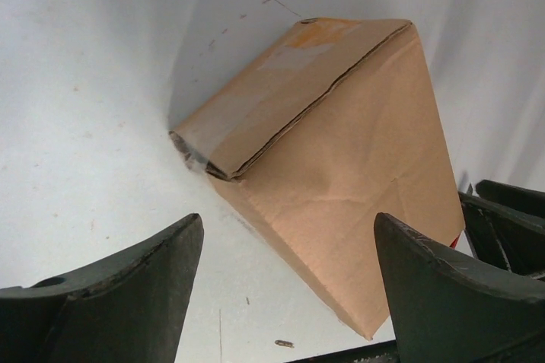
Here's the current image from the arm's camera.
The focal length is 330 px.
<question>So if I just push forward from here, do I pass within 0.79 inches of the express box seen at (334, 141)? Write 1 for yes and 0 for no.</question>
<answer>0</answer>
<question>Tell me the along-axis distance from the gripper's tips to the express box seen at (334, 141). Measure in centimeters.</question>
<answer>About 2.7 centimeters.</answer>
